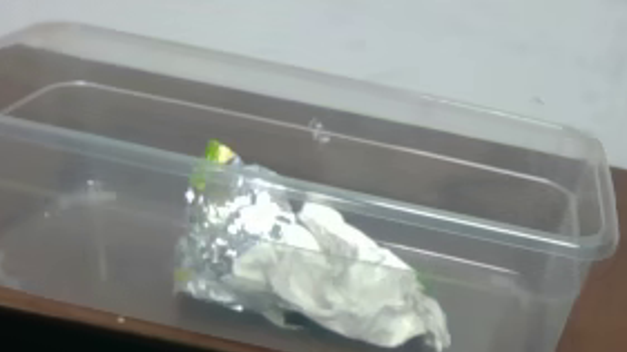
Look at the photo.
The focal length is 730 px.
measured depth of the point at 45,252:
37.0 cm
the point at 226,41 distance from viewpoint:
64.6 cm
the point at 447,223–the point at 346,99 distance:
14.4 cm
